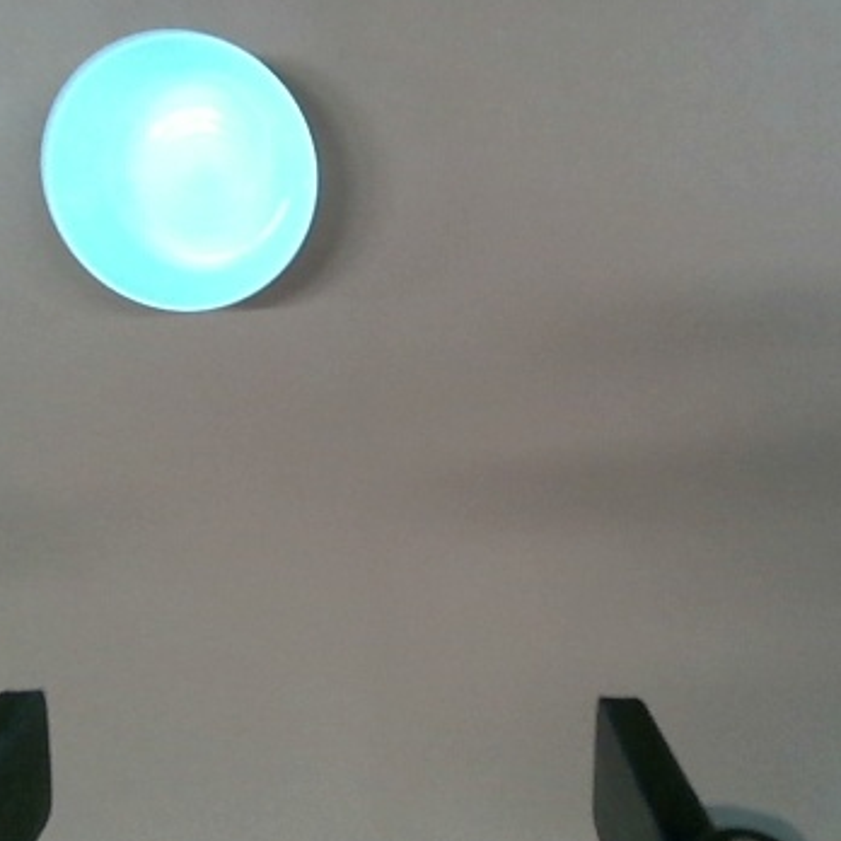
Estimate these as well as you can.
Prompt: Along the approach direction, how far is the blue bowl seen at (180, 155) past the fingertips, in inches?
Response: 11.7 inches

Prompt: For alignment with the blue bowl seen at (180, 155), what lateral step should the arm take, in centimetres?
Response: left 8.7 centimetres

